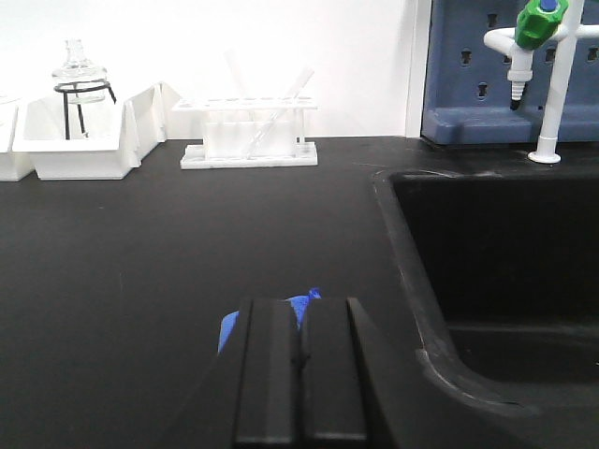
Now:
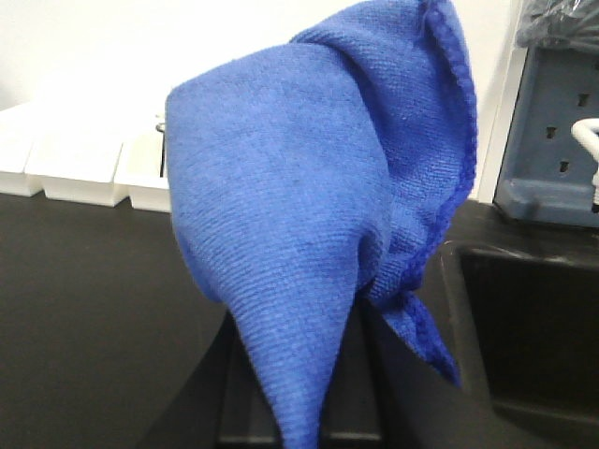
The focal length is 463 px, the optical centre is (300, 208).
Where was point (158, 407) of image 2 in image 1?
[74, 354]
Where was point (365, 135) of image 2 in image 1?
out of view
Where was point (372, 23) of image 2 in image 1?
out of view
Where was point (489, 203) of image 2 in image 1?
[417, 137]
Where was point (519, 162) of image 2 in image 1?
[440, 90]
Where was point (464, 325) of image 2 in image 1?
[402, 237]
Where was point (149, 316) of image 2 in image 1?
[61, 273]
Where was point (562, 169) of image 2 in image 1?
[481, 93]
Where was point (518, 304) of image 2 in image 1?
[454, 225]
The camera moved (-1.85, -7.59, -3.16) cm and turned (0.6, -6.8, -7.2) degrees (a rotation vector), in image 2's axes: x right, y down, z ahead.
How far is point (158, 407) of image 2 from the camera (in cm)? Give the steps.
In image 1: (74, 354)
Lens distortion: small
With the camera's turn undone = (74, 354) rotated by (-0.6, 6.8, 7.2) degrees = (122, 327)
Shift in y = 327 − 407 = -80 px
Pixels from centre = 327 − 208 = 119 px
Depth = (focal length × move down − pixels from centre × move ahead) / shift = (463 × (-7.59) − 119 × (-3.16)) / (-80) = (-3514.17 − (-376.04)) / (-80) = -3138.13 / (-80) = 39.2 cm
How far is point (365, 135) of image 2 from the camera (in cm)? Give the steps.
In image 1: out of view, so can't triangulate
Estimated depth ≈ 11.6 cm
